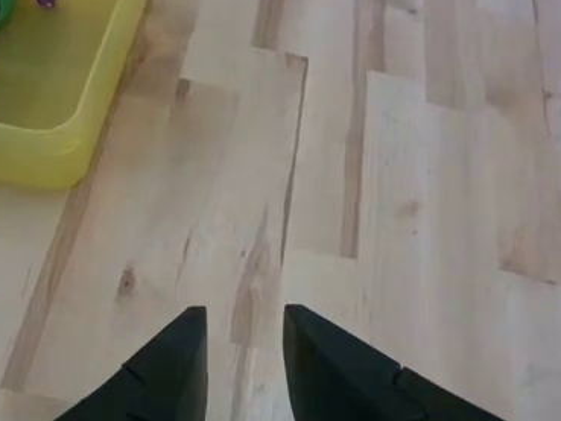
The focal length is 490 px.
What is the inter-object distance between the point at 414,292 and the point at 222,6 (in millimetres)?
249

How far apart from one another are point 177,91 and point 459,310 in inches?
8.66

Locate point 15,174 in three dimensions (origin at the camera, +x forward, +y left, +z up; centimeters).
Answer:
(25.7, 14.8, 2.1)

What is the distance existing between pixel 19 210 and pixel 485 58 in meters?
0.352

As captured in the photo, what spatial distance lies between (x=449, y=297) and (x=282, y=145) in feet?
0.442

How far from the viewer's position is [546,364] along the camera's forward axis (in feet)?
0.944

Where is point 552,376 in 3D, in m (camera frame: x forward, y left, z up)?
(0.285, -0.145, -0.090)

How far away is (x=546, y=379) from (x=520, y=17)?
0.295m

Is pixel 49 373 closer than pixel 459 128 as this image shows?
Yes

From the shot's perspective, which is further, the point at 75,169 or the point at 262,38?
the point at 262,38

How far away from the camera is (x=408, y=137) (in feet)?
1.145

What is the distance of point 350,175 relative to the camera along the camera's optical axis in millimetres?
323

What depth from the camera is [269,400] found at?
244 millimetres

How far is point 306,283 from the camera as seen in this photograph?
0.917ft

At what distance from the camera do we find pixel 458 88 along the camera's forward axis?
1.254 ft

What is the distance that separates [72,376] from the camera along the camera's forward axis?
0.742ft

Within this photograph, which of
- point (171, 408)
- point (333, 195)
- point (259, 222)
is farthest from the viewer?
point (333, 195)

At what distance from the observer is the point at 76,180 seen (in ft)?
0.895

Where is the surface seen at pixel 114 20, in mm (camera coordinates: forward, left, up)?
(273, 94, 108)

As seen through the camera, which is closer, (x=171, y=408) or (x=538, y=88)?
(x=171, y=408)

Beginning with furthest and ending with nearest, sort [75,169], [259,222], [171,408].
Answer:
1. [259,222]
2. [75,169]
3. [171,408]

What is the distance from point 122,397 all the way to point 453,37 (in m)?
0.412

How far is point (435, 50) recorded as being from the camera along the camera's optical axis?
1.307ft
